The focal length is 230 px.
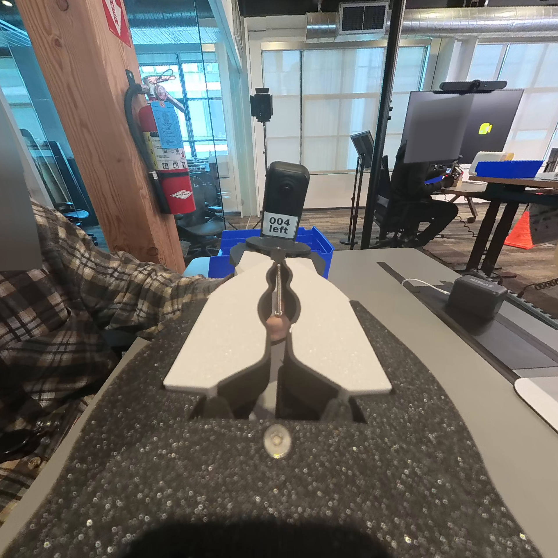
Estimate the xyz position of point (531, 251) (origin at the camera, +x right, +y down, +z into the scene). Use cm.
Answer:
(298.1, -32.1, 276.1)

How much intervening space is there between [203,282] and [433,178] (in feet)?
8.369

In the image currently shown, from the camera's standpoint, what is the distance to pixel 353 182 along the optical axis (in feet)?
16.386

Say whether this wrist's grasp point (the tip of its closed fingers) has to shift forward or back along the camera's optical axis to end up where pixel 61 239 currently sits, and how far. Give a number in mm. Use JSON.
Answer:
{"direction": "forward", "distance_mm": 226}

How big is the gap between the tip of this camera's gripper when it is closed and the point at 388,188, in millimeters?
2493

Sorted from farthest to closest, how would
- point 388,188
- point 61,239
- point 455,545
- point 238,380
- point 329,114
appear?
point 329,114 > point 388,188 > point 61,239 > point 238,380 > point 455,545

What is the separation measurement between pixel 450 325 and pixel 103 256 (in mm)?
645

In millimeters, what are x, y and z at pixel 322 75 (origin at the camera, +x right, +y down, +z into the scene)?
(779, -3651, 4199)

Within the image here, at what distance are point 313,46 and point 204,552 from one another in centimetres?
567.6

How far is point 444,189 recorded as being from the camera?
2.142 meters

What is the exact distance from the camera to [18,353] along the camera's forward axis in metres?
0.303

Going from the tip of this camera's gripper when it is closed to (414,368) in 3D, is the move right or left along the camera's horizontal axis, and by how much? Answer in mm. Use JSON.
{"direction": "right", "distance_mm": 40}

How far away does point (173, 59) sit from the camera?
378.9 cm

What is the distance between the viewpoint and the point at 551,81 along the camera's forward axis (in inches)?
171.41

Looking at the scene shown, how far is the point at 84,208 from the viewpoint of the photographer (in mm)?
3447

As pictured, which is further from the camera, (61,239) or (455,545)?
(61,239)

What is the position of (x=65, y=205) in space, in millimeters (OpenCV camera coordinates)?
(-2988, -1023, 3277)

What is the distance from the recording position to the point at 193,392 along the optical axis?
0.062m

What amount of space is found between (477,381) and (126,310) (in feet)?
1.869

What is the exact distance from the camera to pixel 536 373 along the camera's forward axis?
13.35 inches

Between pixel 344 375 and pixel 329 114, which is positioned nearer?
pixel 344 375

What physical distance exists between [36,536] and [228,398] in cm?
3.9

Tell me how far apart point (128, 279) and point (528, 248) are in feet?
13.360

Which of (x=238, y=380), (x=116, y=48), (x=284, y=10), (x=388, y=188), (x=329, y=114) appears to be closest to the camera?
(x=238, y=380)

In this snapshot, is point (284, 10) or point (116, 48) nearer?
point (116, 48)

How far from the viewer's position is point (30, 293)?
1.052ft

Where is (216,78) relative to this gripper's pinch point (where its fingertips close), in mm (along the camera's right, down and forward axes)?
(-1035, -3280, 3705)
